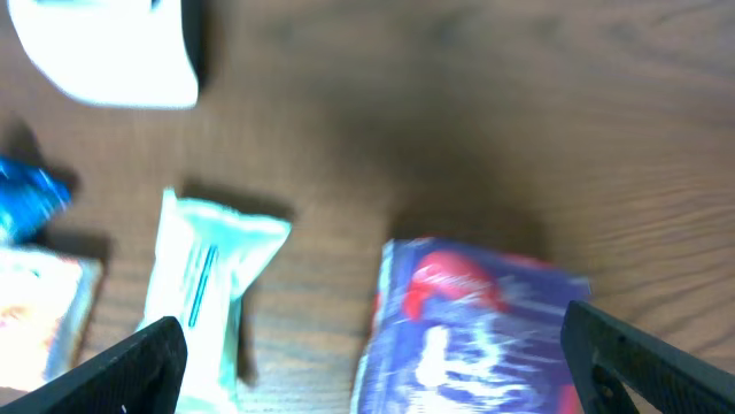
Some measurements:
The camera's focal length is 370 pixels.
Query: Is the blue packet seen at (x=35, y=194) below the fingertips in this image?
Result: No.
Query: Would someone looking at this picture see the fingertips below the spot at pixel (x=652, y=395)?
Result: No.
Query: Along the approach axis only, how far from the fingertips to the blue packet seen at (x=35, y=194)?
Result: Roughly 13.8 cm.
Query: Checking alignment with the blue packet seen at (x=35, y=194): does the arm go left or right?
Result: Going by the photo, left.
